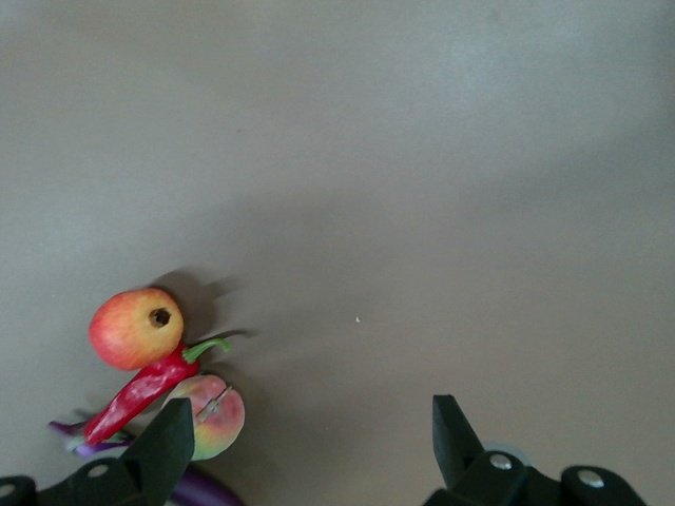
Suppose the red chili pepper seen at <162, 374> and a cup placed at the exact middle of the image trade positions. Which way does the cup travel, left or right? left
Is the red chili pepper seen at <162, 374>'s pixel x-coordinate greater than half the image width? no
